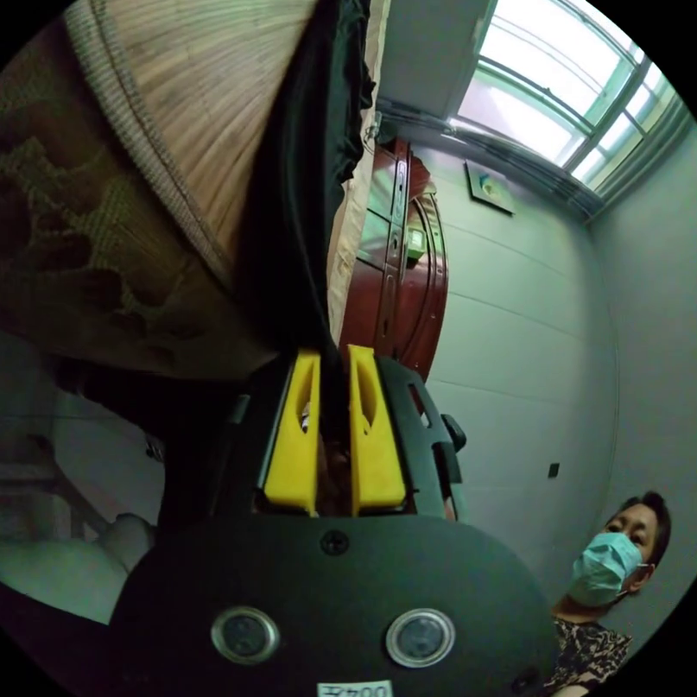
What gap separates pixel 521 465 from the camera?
141.5cm

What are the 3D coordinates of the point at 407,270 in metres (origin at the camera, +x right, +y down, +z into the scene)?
(0.373, -0.489, 1.468)

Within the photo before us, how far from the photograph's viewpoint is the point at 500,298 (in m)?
1.660

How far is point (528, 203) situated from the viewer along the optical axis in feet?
6.436

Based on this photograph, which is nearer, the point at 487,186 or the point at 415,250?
the point at 415,250

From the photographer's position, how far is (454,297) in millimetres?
1601

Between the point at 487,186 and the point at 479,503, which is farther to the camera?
the point at 487,186

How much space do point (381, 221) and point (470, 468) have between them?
5.370ft

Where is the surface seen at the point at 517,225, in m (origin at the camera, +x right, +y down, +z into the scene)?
(1.657, -1.188, 1.866)

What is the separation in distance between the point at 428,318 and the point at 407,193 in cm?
91.7

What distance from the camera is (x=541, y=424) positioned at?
1.492 m

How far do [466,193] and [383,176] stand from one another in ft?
3.452

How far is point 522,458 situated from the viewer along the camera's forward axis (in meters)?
1.426

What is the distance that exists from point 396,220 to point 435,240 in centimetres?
37.8

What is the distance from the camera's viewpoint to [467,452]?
139.2 cm

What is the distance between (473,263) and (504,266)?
13.18 inches

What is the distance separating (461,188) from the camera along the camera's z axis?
1.888 m

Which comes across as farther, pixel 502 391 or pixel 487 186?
pixel 487 186

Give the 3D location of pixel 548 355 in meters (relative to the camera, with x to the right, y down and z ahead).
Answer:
(1.658, 0.048, 1.618)

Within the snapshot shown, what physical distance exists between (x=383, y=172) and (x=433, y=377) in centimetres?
141.3

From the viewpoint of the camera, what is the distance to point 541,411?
1.513 m
